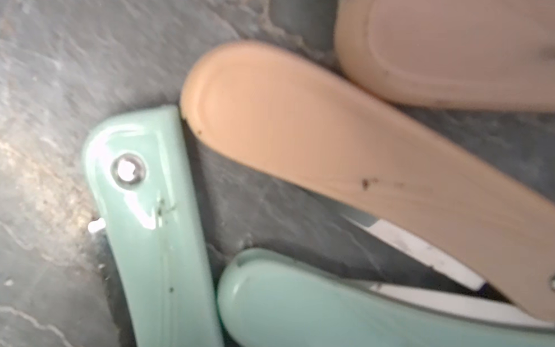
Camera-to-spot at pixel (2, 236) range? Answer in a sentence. Judging by eye, the spot at pixel (2, 236) is 74 mm from the camera.
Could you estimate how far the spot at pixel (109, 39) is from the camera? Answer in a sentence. The spot at pixel (109, 39) sits 73 mm from the camera.
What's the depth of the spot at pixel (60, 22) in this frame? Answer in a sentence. Judging by eye, the spot at pixel (60, 22) is 70 mm from the camera.
